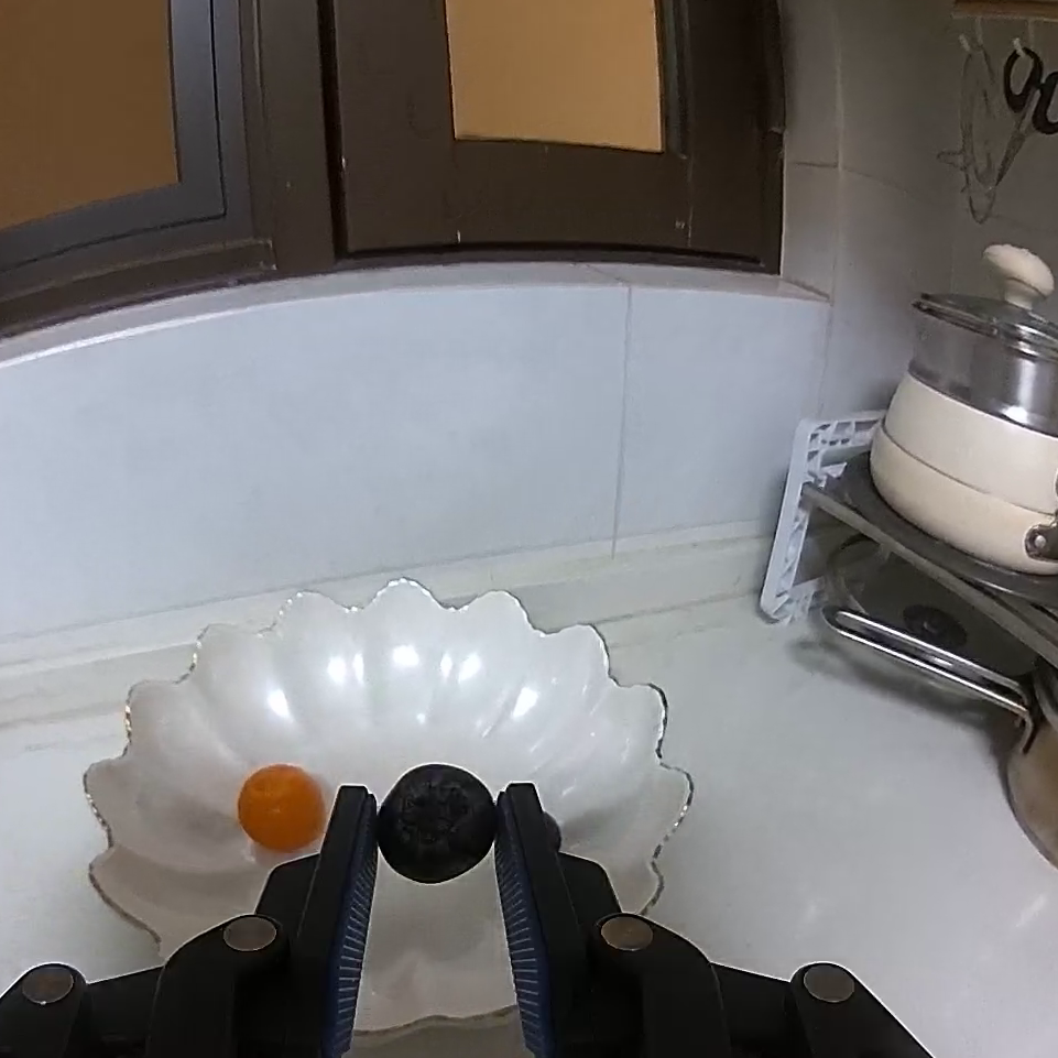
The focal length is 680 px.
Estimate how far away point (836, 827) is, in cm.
32.8
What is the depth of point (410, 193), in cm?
37.8
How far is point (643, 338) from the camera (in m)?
0.404
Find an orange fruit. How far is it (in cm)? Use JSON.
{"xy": [280, 804], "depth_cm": 32.1}
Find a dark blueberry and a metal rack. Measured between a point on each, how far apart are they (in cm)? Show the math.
Dark blueberry: at (434, 835), depth ≈ 11.6 cm
Metal rack: at (1013, 613), depth ≈ 27.2 cm
Offset in the image plane ≈ 32.1 cm
Depth offset = 27.2 − 11.6 = 15.6 cm
Total distance = √(offset in the image plane² + depth offset²) = √(32.1² + 15.6²) = 35.7 cm
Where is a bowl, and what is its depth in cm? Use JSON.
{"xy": [382, 658], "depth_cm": 41.6}
